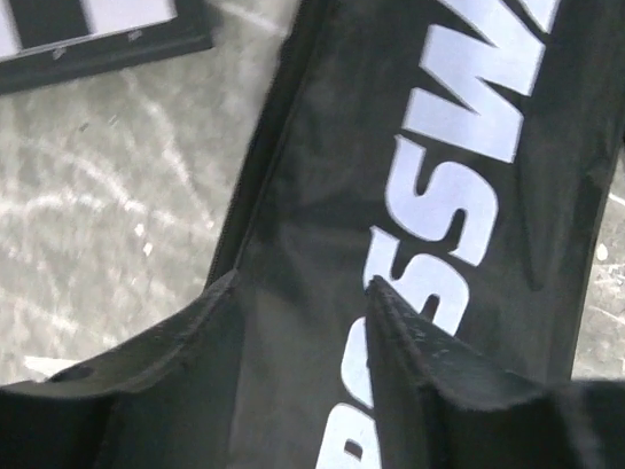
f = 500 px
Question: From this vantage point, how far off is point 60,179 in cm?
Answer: Maybe 25.2 cm.

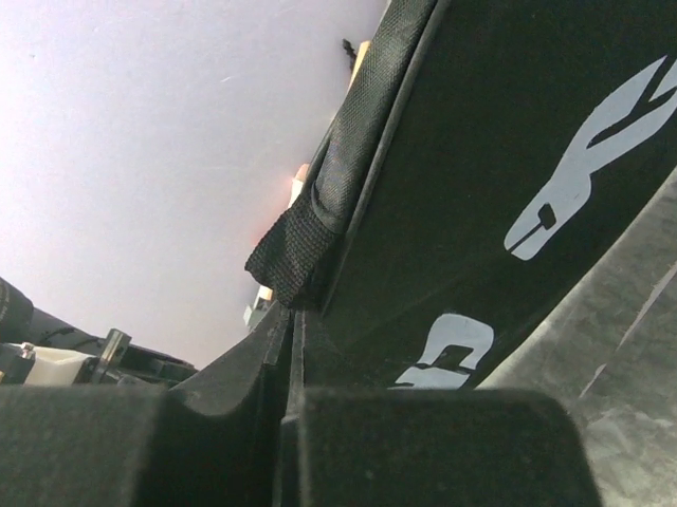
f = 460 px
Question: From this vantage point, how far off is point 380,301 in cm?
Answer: Maybe 15.3 cm.

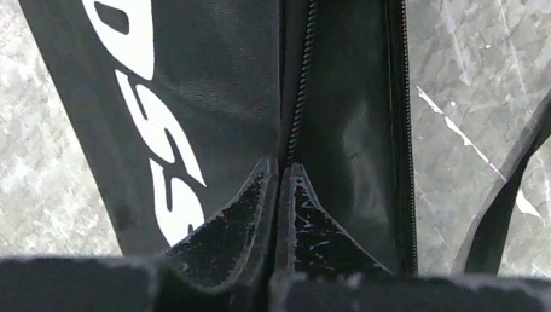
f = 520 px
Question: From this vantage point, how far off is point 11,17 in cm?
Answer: Maybe 27.6 cm.

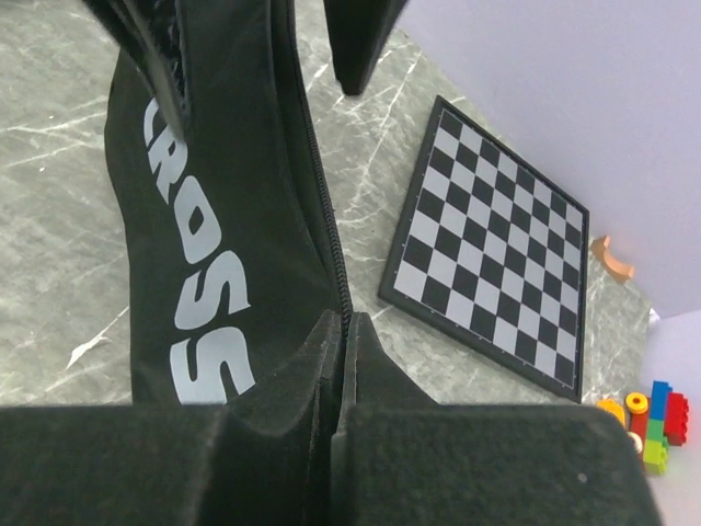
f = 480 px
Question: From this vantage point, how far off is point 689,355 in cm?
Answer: Maybe 71.1 cm.

